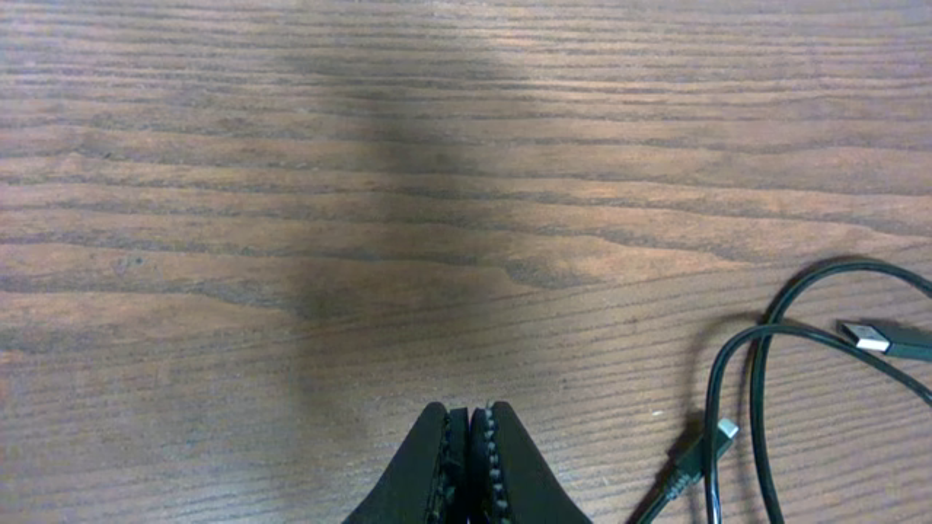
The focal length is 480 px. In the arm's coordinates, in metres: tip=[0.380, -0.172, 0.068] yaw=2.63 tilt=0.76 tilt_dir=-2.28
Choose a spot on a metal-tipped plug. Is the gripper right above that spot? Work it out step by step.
Metal-tipped plug: pixel (870, 335)
Going straight down, the gripper lands at: (427, 417)
Offset right in the picture ≈ 0.186 m
Offset up in the picture ≈ 0.034 m
Picture right, in the arm's axes = (cos(yaw), sin(yaw)) = (cos(2.63), sin(2.63)) = (-0.872, 0.490)
Picture up, in the arm's axes = (-sin(yaw), cos(yaw)) = (-0.490, -0.872)
Move = offset right × picture right + offset up × picture up = 0.186 × (-0.872, 0.490) + 0.034 × (-0.490, -0.872) = (-0.179, 0.061) m
New position = tip + move = (0.380, -0.172) + (-0.179, 0.061) = (0.201, -0.111) m
Distance to move = √((-0.179)² + 0.061²) = 0.189 m
Lined up (within 0.02 m)? 0.189 ≥ 0.02, so no
